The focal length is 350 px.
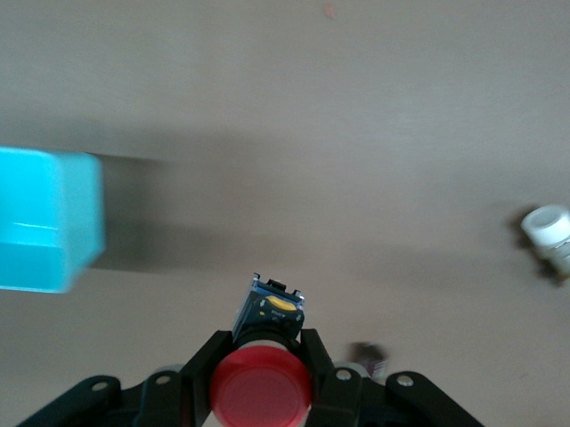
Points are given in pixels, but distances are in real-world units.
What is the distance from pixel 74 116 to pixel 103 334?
21.7 cm

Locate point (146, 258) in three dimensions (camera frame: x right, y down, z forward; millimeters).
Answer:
(-137, 40, 333)

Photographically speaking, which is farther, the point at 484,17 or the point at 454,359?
the point at 454,359

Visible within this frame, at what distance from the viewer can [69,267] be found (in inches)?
10.59

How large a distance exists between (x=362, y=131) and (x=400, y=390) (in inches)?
9.54

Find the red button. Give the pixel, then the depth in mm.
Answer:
[261, 388], 126 mm

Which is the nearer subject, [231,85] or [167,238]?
[231,85]

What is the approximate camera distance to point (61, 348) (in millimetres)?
357

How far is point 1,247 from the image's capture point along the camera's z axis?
1.038 feet

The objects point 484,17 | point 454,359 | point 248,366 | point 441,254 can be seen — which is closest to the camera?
point 248,366

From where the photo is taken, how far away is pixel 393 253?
1.102ft

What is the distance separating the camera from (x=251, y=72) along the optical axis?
29.2 cm

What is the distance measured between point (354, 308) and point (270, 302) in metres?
0.207

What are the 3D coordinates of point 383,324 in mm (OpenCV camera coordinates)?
(99, 111, 356)

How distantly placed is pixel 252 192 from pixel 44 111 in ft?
0.632

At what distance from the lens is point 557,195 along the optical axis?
0.324m

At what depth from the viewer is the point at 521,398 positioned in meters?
0.383

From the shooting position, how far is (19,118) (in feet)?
0.979
